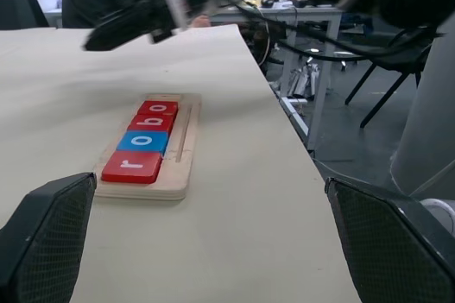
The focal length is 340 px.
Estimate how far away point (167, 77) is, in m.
0.38
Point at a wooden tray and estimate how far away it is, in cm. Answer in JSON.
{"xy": [170, 186], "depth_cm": 18.9}
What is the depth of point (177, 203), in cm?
18.7
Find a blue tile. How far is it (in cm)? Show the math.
Location: (135, 141)
Edges: (122, 139), (166, 144)
Size in the image = sqrt((166 - 122)^2 + (144 - 139)^2) = 44 px
Real size ≈ 3.1 cm
Distance = focal length * real size / size in the image = 340 * 3.1 / 44 = 24.0 cm
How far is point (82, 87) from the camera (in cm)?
35.6
